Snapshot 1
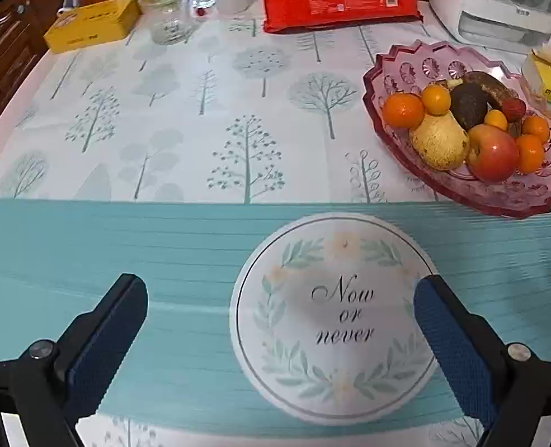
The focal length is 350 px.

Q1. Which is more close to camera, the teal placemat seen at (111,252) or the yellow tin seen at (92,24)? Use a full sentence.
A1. When the teal placemat seen at (111,252) and the yellow tin seen at (92,24) are compared by distance to the camera, the closer is the teal placemat.

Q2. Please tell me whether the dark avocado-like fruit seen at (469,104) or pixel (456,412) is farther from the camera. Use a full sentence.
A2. Of the dark avocado-like fruit seen at (469,104) and pixel (456,412), the camera is farther from the dark avocado-like fruit seen at (469,104).

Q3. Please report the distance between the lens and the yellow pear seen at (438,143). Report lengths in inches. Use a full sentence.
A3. Seen from the camera, the yellow pear seen at (438,143) lies at a depth of 12.6 inches.

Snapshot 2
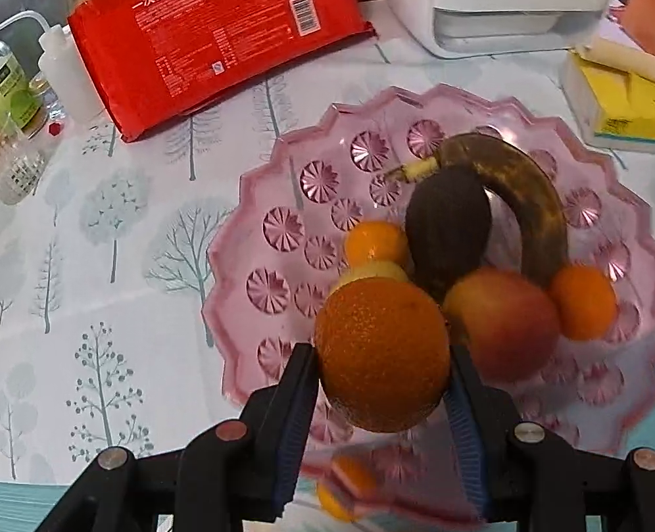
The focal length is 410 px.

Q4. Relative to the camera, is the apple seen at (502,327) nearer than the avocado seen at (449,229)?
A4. yes

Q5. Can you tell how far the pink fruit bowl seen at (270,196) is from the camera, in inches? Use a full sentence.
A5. The pink fruit bowl seen at (270,196) appears at a camera distance of 10.0 inches.

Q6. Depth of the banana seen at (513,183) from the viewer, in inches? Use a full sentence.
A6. The camera's distance to the banana seen at (513,183) comes out to 9.4 inches.

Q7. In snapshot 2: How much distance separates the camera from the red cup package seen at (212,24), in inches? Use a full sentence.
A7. Measured from the camera, the red cup package seen at (212,24) is 12.6 inches away.

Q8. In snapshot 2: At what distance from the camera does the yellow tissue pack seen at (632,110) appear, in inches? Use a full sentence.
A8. The range from the camera to the yellow tissue pack seen at (632,110) is 10.4 inches.

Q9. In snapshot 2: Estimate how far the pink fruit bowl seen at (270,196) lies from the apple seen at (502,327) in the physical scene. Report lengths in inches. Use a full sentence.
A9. The vector from the apple seen at (502,327) to the pink fruit bowl seen at (270,196) has a length of 6.2 inches.

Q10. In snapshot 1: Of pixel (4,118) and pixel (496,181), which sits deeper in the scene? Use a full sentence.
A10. Depth comparison of pixel (4,118) and pixel (496,181): the farther is pixel (4,118).

